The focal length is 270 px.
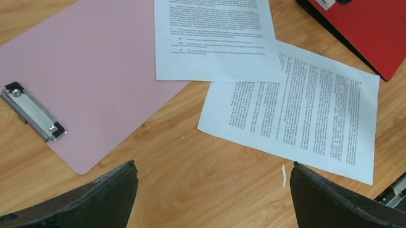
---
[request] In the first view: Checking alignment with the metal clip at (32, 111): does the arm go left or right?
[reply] left
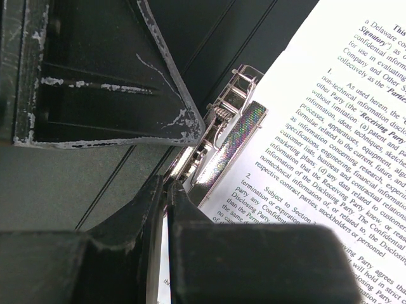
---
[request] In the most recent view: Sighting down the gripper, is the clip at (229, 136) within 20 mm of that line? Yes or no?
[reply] No
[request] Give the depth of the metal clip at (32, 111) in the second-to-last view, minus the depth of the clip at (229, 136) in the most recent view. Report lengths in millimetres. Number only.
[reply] 200
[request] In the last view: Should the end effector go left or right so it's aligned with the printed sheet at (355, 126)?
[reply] right
